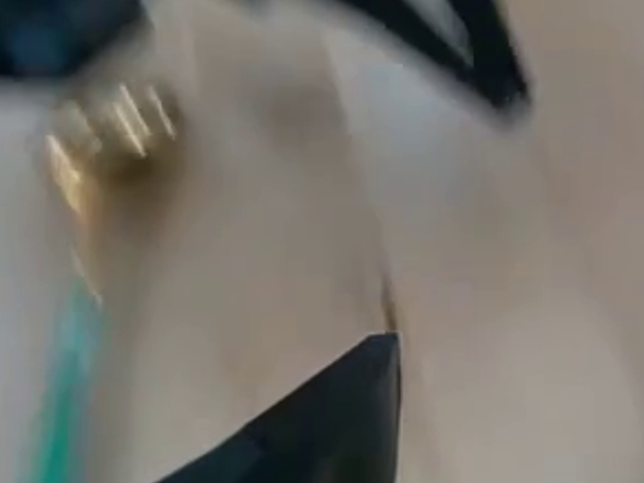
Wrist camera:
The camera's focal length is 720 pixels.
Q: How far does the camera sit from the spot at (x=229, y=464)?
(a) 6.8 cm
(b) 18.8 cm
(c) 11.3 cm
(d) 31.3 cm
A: a
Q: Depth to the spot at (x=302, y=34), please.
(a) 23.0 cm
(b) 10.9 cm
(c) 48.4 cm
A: a
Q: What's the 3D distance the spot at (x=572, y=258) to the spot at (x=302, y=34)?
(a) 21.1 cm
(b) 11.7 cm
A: b
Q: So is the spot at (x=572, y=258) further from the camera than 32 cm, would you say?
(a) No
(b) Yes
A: a
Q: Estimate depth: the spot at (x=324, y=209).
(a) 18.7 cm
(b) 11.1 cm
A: a
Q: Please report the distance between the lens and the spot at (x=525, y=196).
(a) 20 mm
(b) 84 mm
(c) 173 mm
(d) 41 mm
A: c
